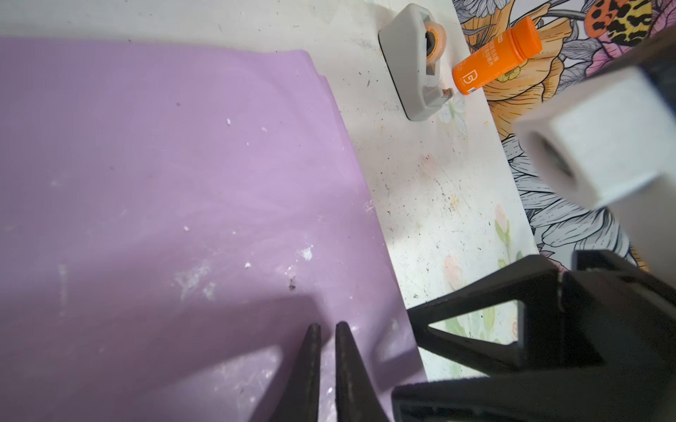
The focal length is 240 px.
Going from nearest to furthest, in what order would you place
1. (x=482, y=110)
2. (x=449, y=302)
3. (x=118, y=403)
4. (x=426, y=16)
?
(x=118, y=403), (x=449, y=302), (x=426, y=16), (x=482, y=110)

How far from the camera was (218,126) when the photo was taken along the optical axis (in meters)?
0.09

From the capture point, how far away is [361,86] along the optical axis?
0.27 m

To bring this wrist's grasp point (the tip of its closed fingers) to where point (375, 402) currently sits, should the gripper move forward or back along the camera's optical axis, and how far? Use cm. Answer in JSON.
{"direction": "back", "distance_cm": 3.4}

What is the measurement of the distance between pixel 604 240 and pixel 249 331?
0.66 metres

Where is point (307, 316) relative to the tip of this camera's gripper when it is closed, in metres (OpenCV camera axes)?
(-0.008, -0.010, -0.001)

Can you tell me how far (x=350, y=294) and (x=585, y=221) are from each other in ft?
2.01

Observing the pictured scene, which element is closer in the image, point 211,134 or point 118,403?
point 118,403

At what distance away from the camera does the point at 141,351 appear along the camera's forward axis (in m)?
0.06

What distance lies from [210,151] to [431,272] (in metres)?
0.26

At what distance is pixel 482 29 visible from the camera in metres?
0.53

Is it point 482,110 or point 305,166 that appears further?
point 482,110

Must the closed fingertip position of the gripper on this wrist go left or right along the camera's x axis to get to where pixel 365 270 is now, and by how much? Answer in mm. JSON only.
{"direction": "right", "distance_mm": 18}

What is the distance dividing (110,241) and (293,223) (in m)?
0.06

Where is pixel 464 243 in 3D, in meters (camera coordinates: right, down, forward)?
(0.185, 0.051, 0.324)

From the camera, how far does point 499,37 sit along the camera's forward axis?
35.9 cm

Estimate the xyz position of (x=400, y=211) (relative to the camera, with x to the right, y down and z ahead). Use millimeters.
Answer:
(78, 8, 261)

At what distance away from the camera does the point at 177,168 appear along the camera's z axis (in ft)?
0.26

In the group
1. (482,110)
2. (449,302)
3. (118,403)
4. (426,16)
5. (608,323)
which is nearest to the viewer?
(118,403)

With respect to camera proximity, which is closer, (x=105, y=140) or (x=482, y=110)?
(x=105, y=140)

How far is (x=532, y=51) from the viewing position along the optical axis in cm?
34.2

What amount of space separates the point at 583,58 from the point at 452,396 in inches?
24.38

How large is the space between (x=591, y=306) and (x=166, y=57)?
0.18 m

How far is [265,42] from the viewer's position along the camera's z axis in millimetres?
207

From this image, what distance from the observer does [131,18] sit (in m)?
0.15

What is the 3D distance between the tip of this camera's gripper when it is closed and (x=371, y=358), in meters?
0.03

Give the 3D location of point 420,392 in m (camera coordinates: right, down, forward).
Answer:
(0.035, 0.068, 0.091)
